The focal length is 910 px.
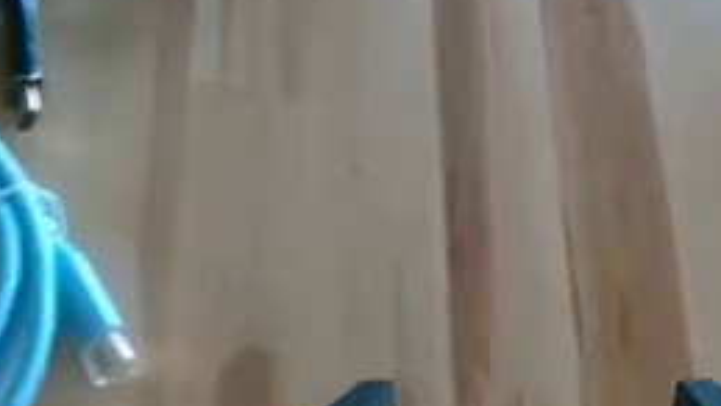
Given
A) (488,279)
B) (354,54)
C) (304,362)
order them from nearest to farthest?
(304,362), (488,279), (354,54)

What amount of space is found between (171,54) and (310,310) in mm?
103

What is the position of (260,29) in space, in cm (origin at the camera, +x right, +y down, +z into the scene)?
(-3.5, -6.2, 33.3)

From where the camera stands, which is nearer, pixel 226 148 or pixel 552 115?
pixel 226 148

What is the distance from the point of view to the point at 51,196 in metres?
0.271

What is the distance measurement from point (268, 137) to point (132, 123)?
4.4cm

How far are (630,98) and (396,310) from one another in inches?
5.26

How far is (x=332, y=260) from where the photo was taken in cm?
29.9

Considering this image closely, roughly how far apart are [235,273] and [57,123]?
0.076 m

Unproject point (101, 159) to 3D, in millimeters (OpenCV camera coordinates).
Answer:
(-82, -13, 301)

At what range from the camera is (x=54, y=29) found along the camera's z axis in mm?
319

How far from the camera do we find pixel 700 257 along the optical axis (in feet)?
1.064

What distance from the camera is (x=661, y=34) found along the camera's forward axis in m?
0.368

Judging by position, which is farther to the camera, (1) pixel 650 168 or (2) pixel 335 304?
(1) pixel 650 168

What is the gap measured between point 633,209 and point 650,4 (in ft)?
0.328

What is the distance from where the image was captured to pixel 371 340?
0.949 ft

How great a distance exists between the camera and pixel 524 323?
0.301 m

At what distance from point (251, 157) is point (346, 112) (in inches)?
1.51

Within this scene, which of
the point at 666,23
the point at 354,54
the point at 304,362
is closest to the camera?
the point at 304,362

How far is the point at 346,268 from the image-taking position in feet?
0.980

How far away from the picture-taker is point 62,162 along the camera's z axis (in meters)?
0.298

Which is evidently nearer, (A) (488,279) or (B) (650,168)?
(A) (488,279)

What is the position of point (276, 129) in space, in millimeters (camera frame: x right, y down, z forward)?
(-28, -25, 317)
